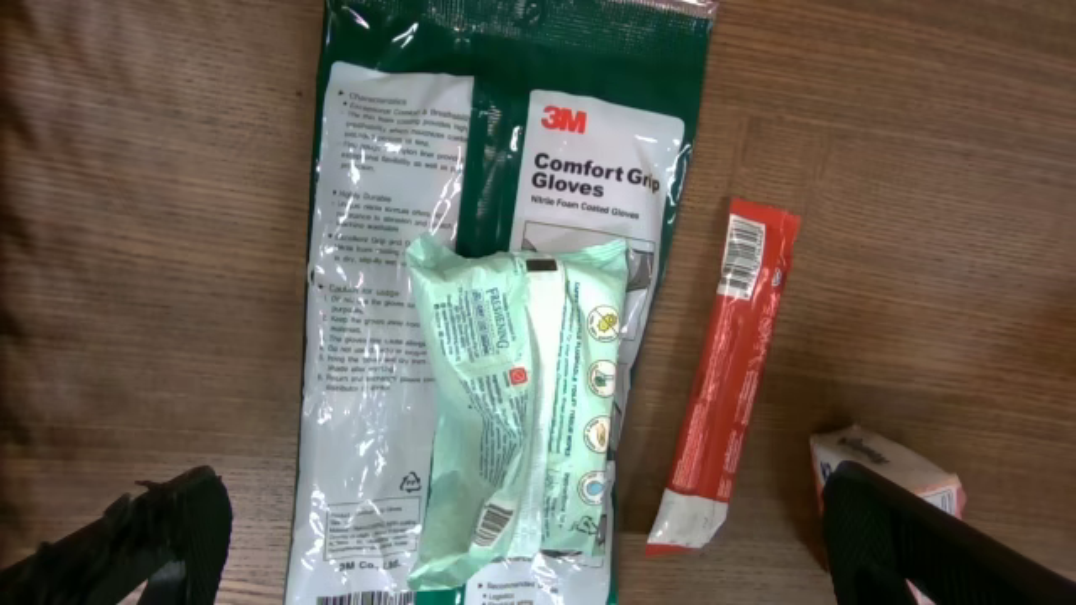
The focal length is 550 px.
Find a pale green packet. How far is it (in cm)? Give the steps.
Position in the image: (522, 308)
Edge pixels: (516, 252), (516, 555)
Apparent size = 555 - 252 = 303 px
Real size ~ 10.8 cm
Distance from the camera = focal length * real size / apparent size = 550 * 10.8 / 303 = 19.6 cm
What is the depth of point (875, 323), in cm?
24.0
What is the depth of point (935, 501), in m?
0.189
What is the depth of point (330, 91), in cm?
18.7
